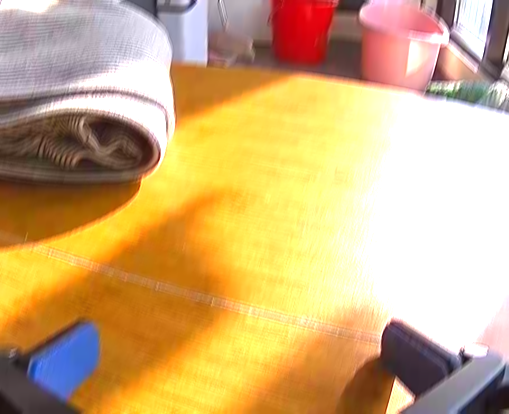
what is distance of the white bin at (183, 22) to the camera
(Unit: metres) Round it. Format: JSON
{"result_m": 1.75}
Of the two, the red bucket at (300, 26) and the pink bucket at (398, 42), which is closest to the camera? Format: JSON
{"result": "pink bucket"}
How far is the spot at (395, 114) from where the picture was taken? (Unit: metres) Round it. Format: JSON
{"result_m": 0.33}
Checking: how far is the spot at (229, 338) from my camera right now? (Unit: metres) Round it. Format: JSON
{"result_m": 0.16}
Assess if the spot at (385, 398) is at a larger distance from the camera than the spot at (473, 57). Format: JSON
{"result": false}
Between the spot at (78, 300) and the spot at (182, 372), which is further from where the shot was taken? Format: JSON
{"result": "spot at (78, 300)"}
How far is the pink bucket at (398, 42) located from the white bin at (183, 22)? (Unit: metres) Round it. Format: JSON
{"result_m": 0.93}
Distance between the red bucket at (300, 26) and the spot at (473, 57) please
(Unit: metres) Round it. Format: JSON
{"result_m": 0.82}
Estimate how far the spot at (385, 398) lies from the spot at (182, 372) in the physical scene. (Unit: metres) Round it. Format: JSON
{"result_m": 0.07}
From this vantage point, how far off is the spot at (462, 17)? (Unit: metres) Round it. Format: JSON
{"result_m": 1.98}
